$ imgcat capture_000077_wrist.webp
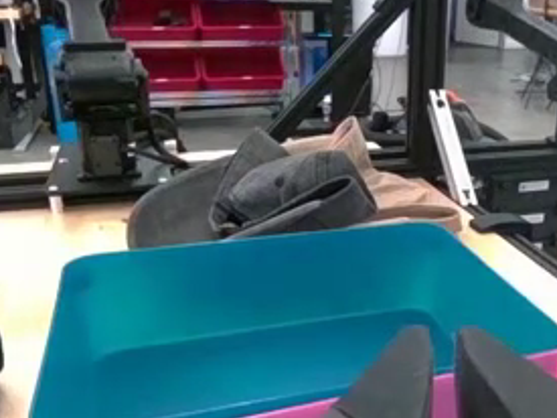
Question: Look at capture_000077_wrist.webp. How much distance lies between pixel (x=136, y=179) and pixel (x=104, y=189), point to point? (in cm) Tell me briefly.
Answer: It's about 3.9 centimeters.

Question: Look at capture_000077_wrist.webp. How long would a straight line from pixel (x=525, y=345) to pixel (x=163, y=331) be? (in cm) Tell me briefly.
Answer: My estimate is 24.6 centimeters.

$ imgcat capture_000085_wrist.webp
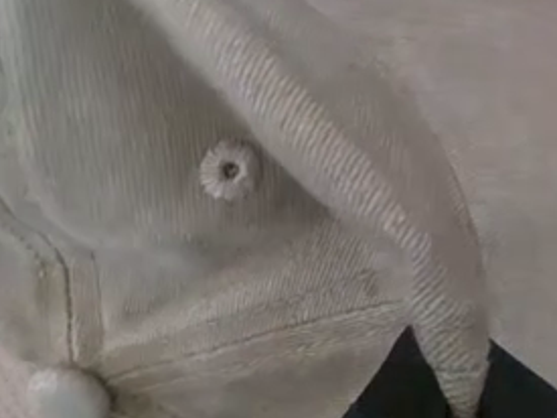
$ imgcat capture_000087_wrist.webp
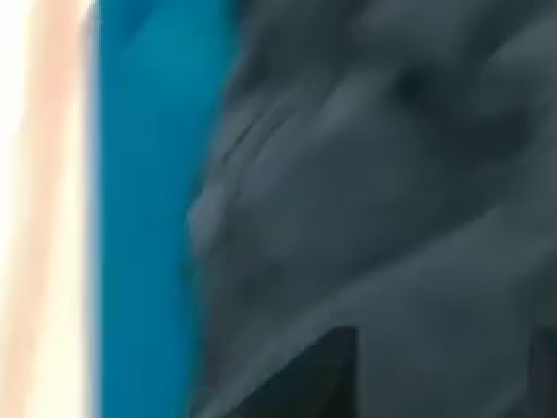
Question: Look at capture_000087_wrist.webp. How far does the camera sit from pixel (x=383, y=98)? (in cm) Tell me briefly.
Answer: 18.8 centimeters or so.

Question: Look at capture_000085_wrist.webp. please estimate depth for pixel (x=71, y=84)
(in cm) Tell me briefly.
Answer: Maybe 11.1 centimeters.

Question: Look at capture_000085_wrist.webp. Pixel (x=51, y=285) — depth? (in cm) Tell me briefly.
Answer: It's 12.4 centimeters away.

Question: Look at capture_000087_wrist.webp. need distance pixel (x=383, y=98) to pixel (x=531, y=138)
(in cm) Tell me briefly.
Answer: Close to 4.8 centimeters.

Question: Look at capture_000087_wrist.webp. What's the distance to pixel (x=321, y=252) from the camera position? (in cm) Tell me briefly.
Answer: 17.9 centimeters.

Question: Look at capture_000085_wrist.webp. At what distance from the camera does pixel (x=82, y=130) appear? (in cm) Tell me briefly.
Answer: About 11.3 centimeters from the camera.

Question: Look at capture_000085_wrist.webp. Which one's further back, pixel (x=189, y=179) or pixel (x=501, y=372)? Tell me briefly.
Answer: Farther: pixel (x=189, y=179)

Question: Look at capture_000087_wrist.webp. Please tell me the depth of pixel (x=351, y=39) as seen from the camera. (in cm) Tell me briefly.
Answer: Maybe 19.8 centimeters.

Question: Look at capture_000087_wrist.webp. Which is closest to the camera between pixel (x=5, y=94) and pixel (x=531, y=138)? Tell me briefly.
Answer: Pixel (x=531, y=138) is closer to the camera.

